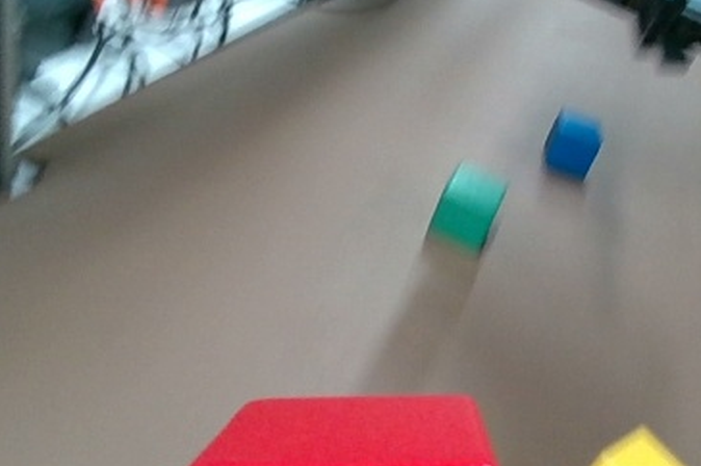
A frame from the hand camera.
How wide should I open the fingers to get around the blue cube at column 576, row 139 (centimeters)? 5.8 centimeters
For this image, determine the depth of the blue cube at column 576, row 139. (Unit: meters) 0.825 meters
